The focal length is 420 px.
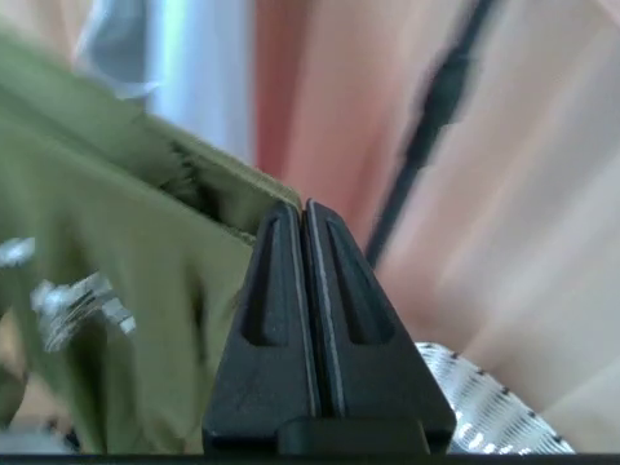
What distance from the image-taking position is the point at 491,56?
0.497 metres

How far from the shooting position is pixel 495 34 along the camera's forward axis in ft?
1.573

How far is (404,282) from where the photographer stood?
30.98 inches

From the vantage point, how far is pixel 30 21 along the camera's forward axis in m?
0.654
